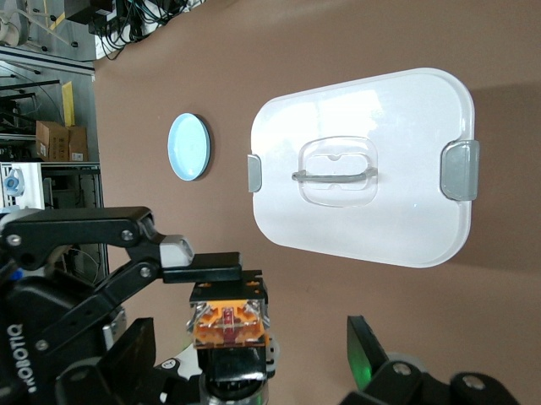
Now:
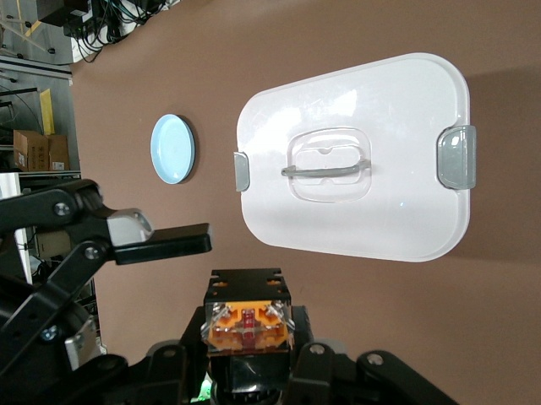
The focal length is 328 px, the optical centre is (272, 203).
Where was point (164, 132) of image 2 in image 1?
[181, 130]
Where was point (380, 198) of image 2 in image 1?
[385, 205]
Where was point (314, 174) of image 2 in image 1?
[323, 179]
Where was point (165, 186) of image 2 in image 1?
[180, 183]
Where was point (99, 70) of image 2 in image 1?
[121, 67]
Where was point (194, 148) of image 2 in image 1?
[210, 147]
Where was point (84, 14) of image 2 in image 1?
[108, 14]
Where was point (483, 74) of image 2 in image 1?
[492, 87]
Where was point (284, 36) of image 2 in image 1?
[300, 42]
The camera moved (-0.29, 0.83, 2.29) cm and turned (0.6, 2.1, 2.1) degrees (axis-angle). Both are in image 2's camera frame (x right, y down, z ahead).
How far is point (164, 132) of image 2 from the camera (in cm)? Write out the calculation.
Match in image 1: (181, 130)
Lens distortion: small
Corrected for the turn = (181, 130) rotated by (-0.6, -2.1, -2.1) degrees = (166, 136)
Shift in y = 136 - 132 = 4 px, too small to triangulate
Depth by eye ≈ 89.0 cm
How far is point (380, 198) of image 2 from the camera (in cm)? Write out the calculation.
Match in image 1: (385, 205)
Lens distortion: small
Corrected for the turn = (385, 205) rotated by (-0.6, -2.1, -2.1) degrees = (372, 205)
Shift in x = 372 - 380 = -8 px, too small to triangulate
Depth by eye ≈ 39.4 cm
